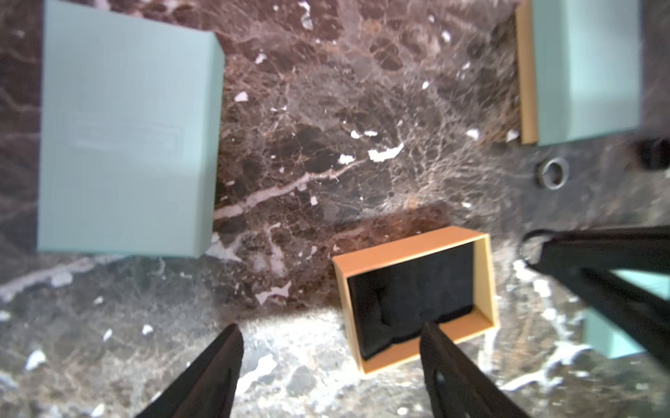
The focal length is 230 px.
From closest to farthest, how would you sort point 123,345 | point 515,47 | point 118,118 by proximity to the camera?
point 118,118 < point 123,345 < point 515,47

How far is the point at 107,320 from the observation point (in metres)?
0.110

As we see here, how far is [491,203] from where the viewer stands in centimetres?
14.8

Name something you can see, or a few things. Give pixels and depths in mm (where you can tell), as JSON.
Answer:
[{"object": "grey ring", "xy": [552, 174]}, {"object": "box", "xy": [406, 252], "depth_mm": 117}]

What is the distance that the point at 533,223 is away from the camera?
15.6cm

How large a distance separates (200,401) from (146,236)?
5.5 cm

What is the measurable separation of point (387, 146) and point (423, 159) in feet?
0.078

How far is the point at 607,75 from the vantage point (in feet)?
0.403

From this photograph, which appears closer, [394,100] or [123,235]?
[123,235]

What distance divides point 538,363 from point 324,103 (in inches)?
8.62

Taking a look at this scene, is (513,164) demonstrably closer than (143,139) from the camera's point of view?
No

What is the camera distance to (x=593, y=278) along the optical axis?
11.1cm

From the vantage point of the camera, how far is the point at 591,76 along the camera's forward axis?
121mm

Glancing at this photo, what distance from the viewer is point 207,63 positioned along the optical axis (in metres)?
0.087

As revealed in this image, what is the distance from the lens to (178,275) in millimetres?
115

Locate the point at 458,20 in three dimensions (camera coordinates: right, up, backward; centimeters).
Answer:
(7.5, 9.9, -13.6)

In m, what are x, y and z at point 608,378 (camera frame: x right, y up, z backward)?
(0.213, -0.126, -0.180)

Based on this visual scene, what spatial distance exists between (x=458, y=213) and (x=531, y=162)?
61mm
